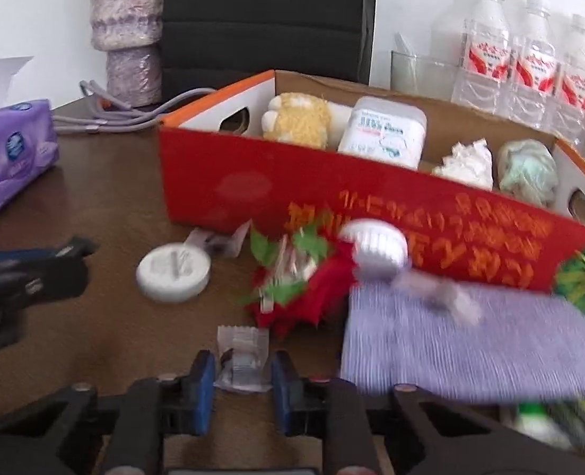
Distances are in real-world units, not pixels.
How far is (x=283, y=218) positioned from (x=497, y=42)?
1.175 ft

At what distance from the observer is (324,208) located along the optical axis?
0.228 metres

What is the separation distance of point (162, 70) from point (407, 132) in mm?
337

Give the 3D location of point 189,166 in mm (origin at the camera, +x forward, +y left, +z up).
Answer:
(238, 64, 45)

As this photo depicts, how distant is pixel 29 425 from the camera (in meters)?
0.062

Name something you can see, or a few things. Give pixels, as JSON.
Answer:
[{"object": "small clear wrapped packet", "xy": [241, 360]}]

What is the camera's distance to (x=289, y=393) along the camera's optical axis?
0.096 m

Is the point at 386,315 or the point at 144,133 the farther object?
the point at 144,133

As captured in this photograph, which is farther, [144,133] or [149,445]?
[144,133]

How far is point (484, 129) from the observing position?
0.369 meters

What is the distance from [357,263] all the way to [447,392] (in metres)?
0.079

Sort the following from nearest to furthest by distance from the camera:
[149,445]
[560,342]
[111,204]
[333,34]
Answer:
1. [149,445]
2. [560,342]
3. [111,204]
4. [333,34]

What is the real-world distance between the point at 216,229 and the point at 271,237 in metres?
0.039

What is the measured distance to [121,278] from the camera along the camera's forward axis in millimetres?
214

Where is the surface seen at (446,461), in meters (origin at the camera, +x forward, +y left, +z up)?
(0.057, -0.028, -0.038)

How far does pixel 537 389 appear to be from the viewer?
0.125 meters

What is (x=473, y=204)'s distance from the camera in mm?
196

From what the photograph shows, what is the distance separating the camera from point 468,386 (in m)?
0.134
